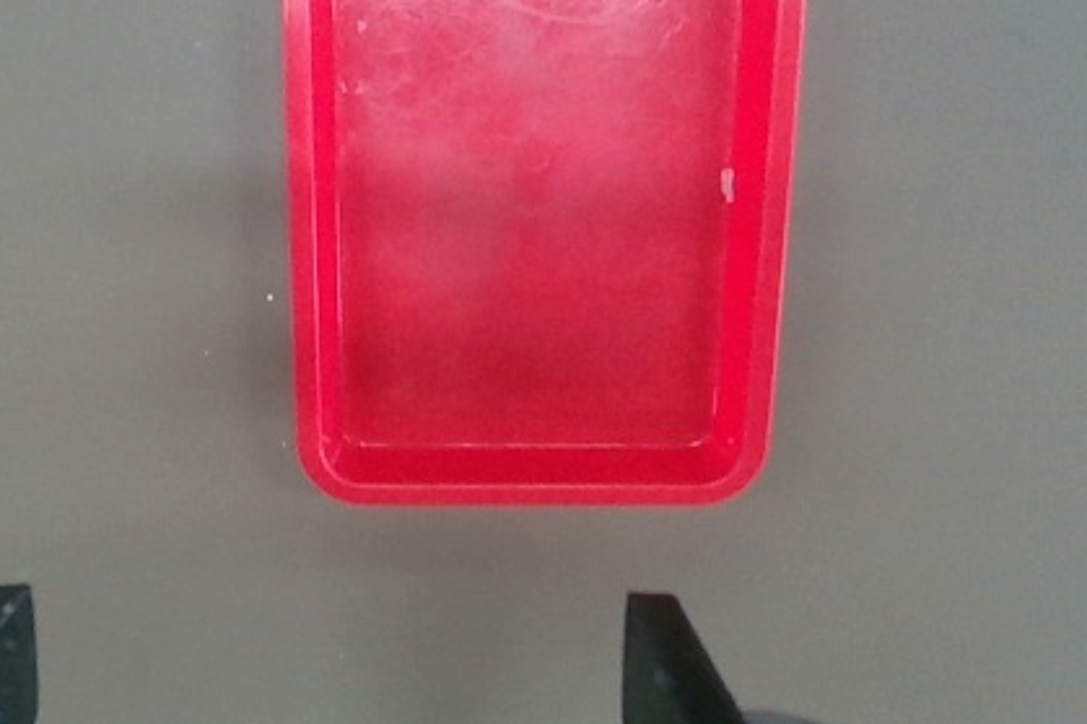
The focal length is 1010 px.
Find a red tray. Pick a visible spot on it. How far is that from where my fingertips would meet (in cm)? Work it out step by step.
Where the fingertips would meet: at (339, 613), depth ≈ 16.4 cm
Red tray: at (540, 86), depth ≈ 54.5 cm
Ahead = object depth - fingertip depth = 54.5 - 16.4 = 38.1 cm
Right of the fingertips ≈ 8.4 cm
Down from the fingertips ≈ -14.7 cm
Straight-line distance = √(ahead² + right² + down²) = √(38.1² + 8.4² + (-14.7)²) = 41.7 cm
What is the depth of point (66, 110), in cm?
55.5
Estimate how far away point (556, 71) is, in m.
0.542
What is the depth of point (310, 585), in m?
0.619
